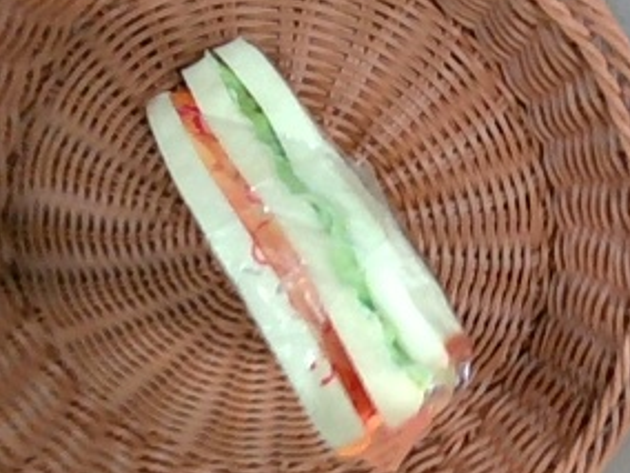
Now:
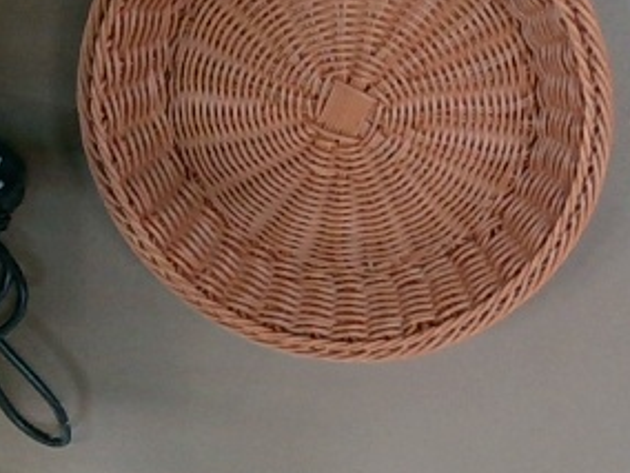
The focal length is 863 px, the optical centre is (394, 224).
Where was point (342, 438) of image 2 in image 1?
out of view
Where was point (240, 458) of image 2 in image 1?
out of view
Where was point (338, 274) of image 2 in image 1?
out of view
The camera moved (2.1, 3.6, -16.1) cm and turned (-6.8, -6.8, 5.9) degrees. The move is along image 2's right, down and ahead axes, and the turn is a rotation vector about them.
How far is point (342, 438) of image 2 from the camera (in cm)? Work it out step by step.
Same point in image 1: out of view, so can't triangulate
Depth by eye ≈ 61.7 cm
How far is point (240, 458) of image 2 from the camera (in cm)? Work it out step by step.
Same point in image 1: out of view, so can't triangulate
Depth by eye ≈ 63.1 cm
